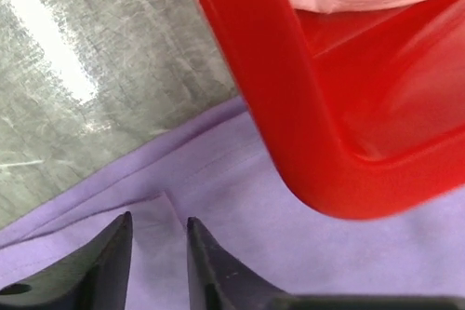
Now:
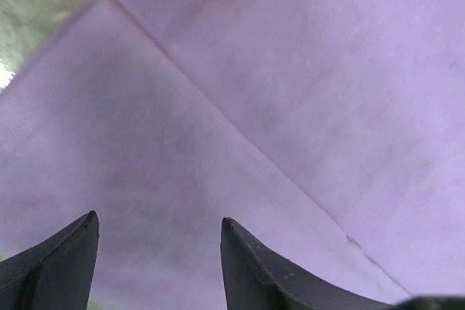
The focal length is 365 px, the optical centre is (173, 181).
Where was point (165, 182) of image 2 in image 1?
hidden
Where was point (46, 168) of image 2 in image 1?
hidden
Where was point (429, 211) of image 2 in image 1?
out of view
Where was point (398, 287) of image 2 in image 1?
out of view
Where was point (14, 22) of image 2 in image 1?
[114, 127]
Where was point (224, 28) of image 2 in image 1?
hidden
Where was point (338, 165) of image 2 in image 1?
out of view
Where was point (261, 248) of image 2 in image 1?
on the gripper
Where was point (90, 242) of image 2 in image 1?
on the gripper
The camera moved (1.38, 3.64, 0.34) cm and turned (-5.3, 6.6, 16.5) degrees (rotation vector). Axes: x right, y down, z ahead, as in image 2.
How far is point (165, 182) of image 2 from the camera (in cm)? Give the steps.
Same point in image 1: hidden, so can't triangulate
Depth ≈ 18.8 cm
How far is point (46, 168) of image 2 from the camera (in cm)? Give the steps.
Same point in image 1: hidden, so can't triangulate
Depth ≈ 17.0 cm
